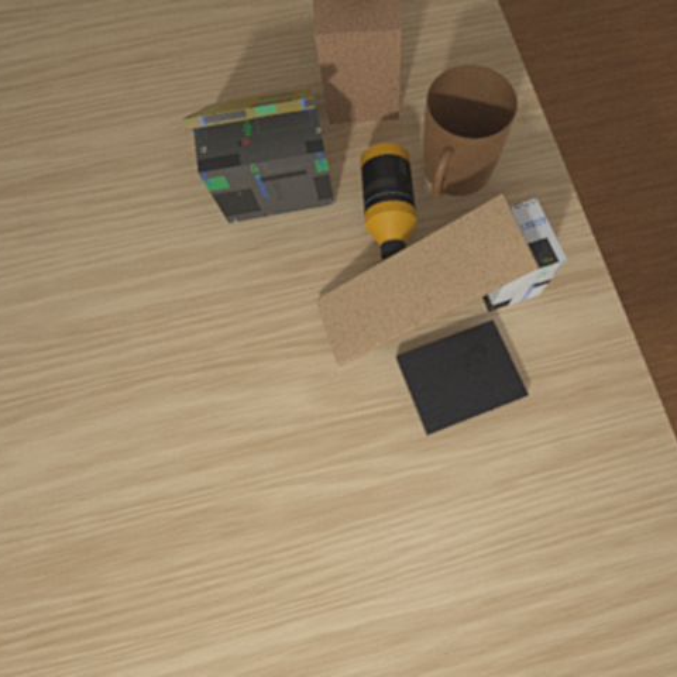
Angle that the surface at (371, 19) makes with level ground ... 0 degrees
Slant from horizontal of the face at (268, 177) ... 90 degrees
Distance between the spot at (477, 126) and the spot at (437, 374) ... 32.4cm
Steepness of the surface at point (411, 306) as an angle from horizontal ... 28 degrees
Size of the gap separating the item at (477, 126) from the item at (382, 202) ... 1.7cm
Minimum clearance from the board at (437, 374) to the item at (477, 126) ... 15.7cm
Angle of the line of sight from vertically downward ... 18 degrees
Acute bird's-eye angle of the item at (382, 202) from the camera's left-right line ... 87 degrees
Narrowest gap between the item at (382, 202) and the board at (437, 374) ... 10.4cm
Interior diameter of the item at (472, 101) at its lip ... 9.6cm
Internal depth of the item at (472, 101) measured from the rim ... 10.5cm
